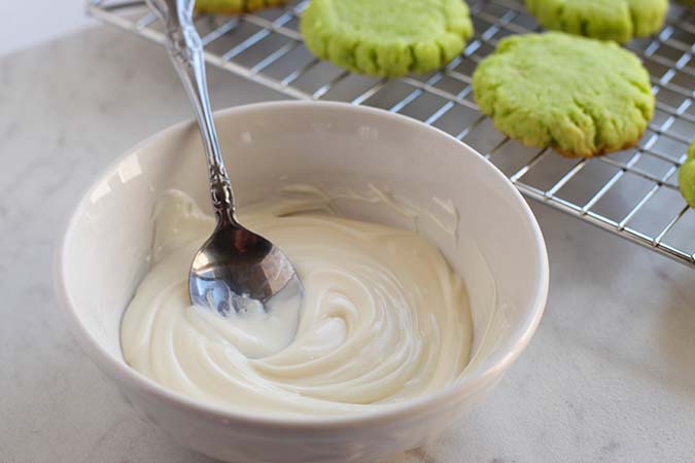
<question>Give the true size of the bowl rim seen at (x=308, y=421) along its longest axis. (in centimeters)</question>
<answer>From one end to the other, the bowl rim seen at (x=308, y=421) is roughly 12.8 cm.</answer>
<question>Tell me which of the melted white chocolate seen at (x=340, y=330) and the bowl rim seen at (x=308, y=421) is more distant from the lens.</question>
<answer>Measured from the camera, the farther of the melted white chocolate seen at (x=340, y=330) and the bowl rim seen at (x=308, y=421) is the melted white chocolate.</answer>
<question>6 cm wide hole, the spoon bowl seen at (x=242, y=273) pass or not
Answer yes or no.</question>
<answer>Yes.</answer>
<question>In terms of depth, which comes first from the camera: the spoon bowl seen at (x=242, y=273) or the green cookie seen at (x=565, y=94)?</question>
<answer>Comparing the spoon bowl seen at (x=242, y=273) and the green cookie seen at (x=565, y=94), the smaller distance from the camera belongs to the spoon bowl.</answer>
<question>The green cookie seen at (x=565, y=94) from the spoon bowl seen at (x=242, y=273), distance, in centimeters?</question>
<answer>A string stretched from the green cookie seen at (x=565, y=94) to the spoon bowl seen at (x=242, y=273) would measure 15.2 cm.</answer>
